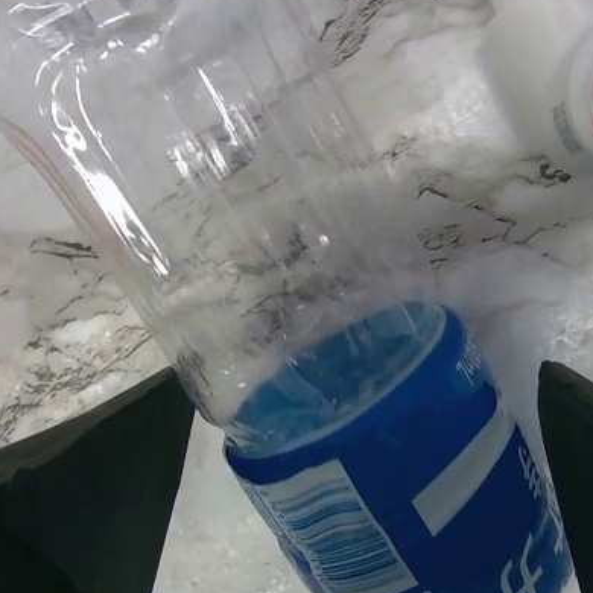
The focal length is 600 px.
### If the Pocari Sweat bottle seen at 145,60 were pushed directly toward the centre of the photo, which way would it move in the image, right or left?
Right.

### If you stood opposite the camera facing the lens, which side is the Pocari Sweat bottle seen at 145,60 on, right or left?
Right.

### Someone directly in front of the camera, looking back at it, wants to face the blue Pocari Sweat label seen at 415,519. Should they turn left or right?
Left.

